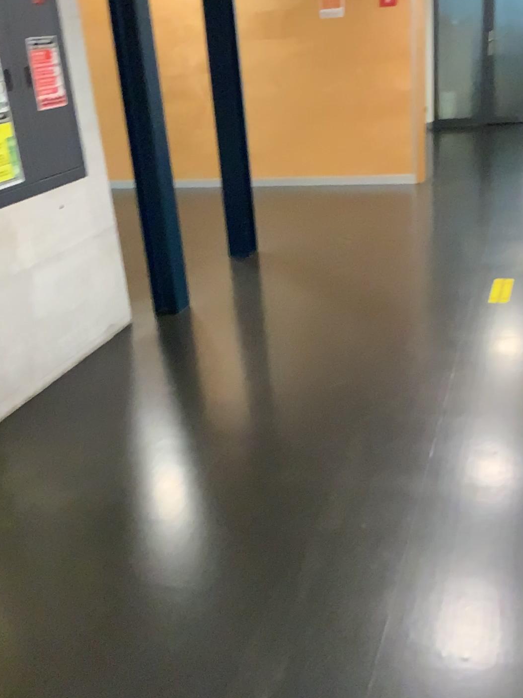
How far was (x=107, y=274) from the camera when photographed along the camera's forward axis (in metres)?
4.13

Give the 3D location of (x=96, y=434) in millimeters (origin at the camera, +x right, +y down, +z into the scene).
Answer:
(-657, 341, 3168)

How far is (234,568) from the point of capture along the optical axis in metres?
2.29

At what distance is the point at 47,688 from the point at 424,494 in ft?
4.15

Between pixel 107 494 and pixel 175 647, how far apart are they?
0.82 m

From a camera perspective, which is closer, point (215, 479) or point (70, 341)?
point (215, 479)

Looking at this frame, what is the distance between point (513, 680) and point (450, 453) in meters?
1.05

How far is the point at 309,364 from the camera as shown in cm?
359

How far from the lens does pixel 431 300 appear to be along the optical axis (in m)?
4.20

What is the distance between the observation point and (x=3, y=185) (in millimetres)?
3287

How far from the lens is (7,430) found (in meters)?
3.27

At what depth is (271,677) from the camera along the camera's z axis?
6.22ft

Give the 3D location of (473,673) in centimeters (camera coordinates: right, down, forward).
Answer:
(50, 76, 184)

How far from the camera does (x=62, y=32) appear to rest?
12.0ft

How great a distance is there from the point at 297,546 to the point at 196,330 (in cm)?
194

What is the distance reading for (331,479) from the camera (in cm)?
269

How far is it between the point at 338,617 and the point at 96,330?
7.85 ft

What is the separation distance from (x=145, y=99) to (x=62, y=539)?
8.19ft

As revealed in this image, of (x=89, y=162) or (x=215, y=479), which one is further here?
(x=89, y=162)

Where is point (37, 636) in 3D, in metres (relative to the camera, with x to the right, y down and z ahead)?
(-0.59, 0.76, 2.12)
